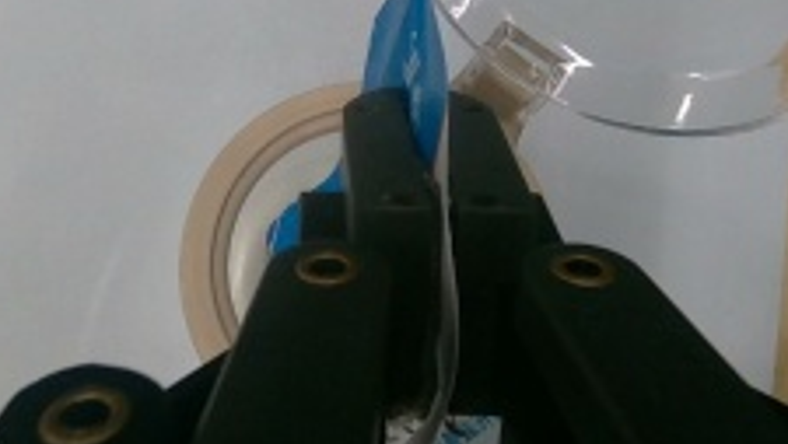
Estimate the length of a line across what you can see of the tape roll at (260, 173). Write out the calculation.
Physical size: about 5.4 cm
Edges: (185, 315), (315, 91)
Size in pixels = sqrt((315 - 185)^2 + (315 - 91)^2) = 259 px
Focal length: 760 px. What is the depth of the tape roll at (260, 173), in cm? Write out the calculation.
Distance from the camera = focal length * physical size / size in pixels = 760 * 5.4 / 259 = 15.8 cm
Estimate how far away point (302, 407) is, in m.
0.06
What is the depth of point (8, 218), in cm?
24.1
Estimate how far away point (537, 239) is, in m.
0.09
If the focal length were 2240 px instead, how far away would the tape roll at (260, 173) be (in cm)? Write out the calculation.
Distance from the camera = focal length * physical size / size in pixels = 2240 * 5.4 / 259 = 46.7 cm
